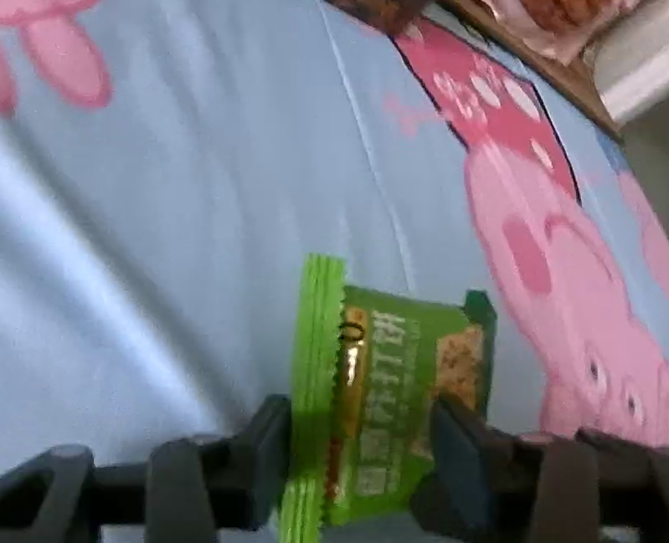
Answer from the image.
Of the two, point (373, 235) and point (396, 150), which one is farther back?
point (396, 150)
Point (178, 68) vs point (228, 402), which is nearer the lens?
point (228, 402)
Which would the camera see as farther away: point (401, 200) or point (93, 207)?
point (401, 200)
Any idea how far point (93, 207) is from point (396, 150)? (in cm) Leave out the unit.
14.9
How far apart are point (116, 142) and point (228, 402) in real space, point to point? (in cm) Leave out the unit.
7.9
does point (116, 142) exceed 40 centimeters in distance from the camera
No
